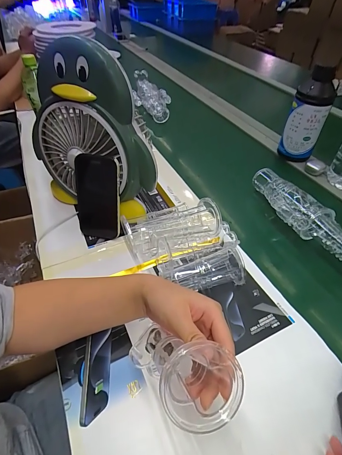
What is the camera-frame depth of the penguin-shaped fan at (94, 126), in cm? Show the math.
Opposite edges: (66, 36), (122, 201)
Actual span parallel to the image plane: about 32.1 cm
Span in the image = sqrt((122 - 66)^2 + (201 - 36)^2) = 174 px
Focal length: about 260 px
Distance = focal length * actual span / span in the image = 260 * 32.1 / 174 = 48.0 cm
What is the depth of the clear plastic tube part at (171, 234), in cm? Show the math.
Opposite edges: (127, 244), (221, 218)
Actual span parallel to the image plane: about 16.8 cm
Span in the image = sqrt((221 - 127)^2 + (244 - 218)^2) = 98 px
Distance = focal length * actual span / span in the image = 260 * 16.8 / 98 = 44.6 cm
